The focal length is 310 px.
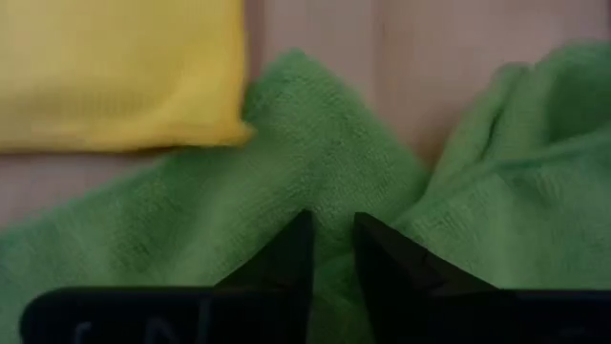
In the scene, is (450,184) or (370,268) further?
(450,184)

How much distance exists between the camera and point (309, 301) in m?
0.098

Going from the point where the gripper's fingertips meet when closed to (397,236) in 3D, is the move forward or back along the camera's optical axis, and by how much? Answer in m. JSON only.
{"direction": "back", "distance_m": 0.026}

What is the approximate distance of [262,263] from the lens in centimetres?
6.6

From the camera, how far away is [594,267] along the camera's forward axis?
118 mm

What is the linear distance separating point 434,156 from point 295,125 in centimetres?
6.0

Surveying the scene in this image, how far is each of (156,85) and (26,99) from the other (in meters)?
0.034

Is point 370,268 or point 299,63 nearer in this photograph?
point 370,268

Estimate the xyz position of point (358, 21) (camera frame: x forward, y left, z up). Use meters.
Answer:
(0.123, -0.020, 0.062)

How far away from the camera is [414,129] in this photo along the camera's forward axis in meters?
0.125

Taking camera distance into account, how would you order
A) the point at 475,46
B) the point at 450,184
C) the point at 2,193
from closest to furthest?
1. the point at 2,193
2. the point at 450,184
3. the point at 475,46

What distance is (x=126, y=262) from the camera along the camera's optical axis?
0.300 ft

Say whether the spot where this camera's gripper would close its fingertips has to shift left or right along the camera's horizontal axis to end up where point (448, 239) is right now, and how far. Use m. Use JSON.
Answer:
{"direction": "right", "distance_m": 0.038}

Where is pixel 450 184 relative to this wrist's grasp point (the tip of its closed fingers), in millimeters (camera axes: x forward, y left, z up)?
(1, -41, 16)

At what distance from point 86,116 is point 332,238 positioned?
0.086 m

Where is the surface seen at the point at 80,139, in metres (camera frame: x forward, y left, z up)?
(0.090, 0.067, 0.010)

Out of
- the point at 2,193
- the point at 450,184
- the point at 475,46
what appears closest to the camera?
the point at 2,193

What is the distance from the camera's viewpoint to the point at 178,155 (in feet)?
0.323

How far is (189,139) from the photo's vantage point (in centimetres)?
9.7

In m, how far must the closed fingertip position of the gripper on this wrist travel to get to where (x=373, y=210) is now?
0.015

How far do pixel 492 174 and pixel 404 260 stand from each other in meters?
0.066

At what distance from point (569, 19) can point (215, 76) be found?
18.4 centimetres

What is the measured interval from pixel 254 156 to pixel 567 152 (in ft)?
0.378

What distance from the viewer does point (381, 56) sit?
4.90 inches

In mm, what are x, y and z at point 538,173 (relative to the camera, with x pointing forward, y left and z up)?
(115, -87, 1)

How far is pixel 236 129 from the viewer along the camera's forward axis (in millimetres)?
101
